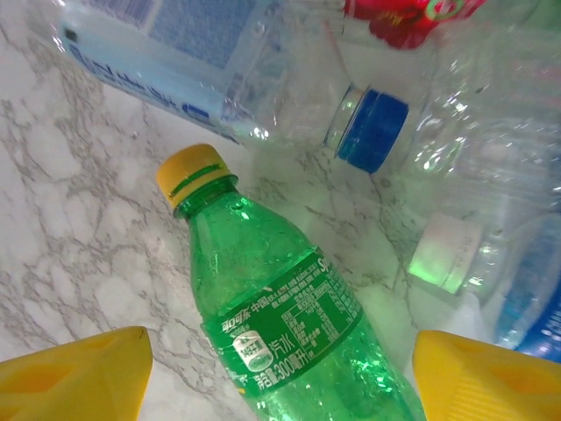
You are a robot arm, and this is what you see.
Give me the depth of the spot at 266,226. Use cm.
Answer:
13.3 cm
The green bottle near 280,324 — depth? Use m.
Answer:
0.116 m
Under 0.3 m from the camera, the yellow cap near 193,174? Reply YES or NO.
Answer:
YES
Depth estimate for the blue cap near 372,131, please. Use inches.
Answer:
5.3 in
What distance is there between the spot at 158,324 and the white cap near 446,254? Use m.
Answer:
0.147 m
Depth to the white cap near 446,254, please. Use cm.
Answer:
13.6 cm
